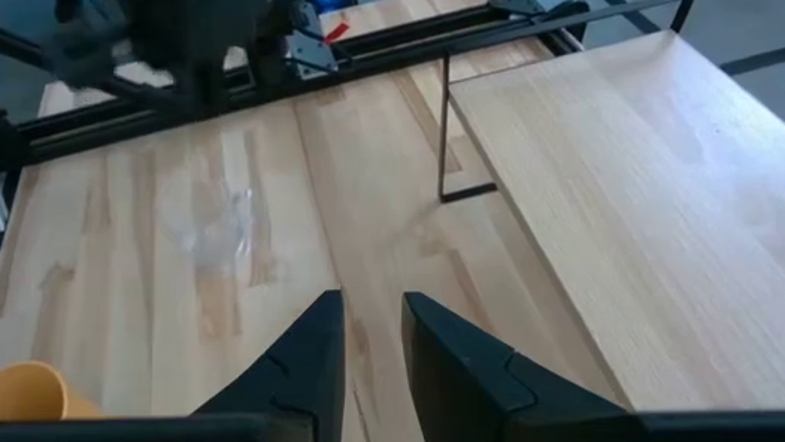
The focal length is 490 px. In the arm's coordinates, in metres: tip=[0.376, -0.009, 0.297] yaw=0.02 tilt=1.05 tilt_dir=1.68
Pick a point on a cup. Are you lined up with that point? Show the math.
Cup: at (23, 393)
Spot straight below the gripper: below the picture
Error right in the picture ≈ -0.269 m
Error up in the picture ≈ 0.070 m
Picture right, in the arm's axes = (cos(yaw), sin(yaw)) = (cos(0.02), sin(0.02)) = (1.000, 0.020)
Picture up, in the arm's axes = (-sin(yaw), cos(yaw)) = (-0.020, 1.000)
Move = error right · picture right + error up · picture up = -0.269 · (1.000, 0.020) + 0.070 · (-0.020, 1.000) = (-0.270, 0.065) m
New position = tip + move = (0.376, -0.009) + (-0.270, 0.065) = (0.106, 0.056) m
Length of the move = √((-0.270)² + 0.065²) = 0.278 m
Lined up (within 0.02 m)? 0.278 ≥ 0.02, so no
